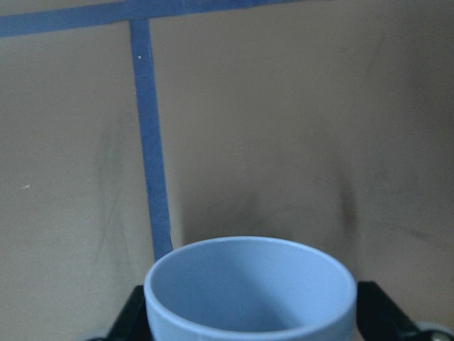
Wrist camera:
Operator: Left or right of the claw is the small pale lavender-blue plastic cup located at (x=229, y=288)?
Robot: Left
